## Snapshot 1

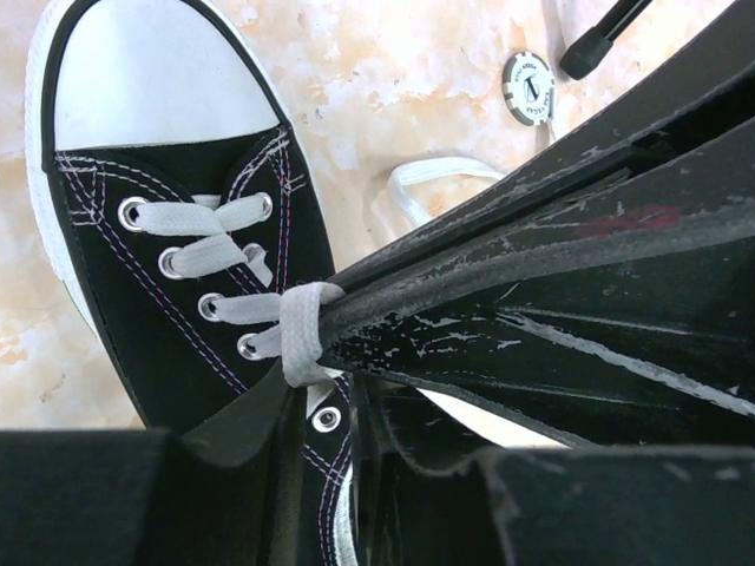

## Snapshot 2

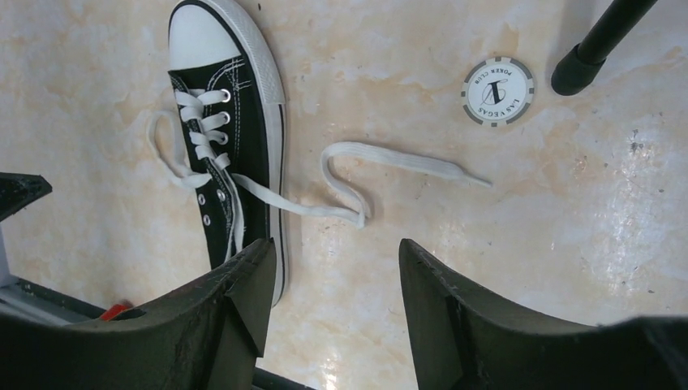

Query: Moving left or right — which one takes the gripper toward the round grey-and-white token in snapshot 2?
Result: right
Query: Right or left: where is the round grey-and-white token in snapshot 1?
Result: right
